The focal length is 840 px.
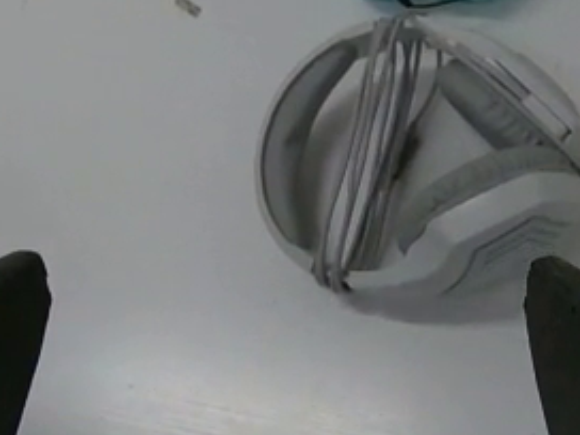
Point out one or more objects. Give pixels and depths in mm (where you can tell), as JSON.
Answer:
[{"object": "wide headband", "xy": [280, 158], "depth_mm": 585}, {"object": "headphones", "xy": [425, 169]}]

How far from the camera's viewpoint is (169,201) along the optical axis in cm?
64.5

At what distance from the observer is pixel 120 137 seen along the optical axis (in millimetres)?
684

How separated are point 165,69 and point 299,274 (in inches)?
8.95

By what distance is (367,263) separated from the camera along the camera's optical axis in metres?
0.545

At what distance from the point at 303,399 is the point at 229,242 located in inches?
5.12

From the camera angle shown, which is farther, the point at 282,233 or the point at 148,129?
the point at 148,129

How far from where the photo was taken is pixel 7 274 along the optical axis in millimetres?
132

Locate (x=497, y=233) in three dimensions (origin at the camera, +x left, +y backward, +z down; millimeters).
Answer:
(-116, -467, 9)

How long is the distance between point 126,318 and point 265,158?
156mm

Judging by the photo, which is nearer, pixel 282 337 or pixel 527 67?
pixel 527 67

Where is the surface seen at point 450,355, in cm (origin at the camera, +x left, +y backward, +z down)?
(-10.2, -53.5, 8.7)

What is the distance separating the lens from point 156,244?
24.90 inches

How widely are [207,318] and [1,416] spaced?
0.465m

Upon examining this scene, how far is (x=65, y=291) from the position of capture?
25.19 inches

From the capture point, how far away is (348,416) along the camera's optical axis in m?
0.538

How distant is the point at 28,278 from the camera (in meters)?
0.141

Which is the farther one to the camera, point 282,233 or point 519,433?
point 282,233
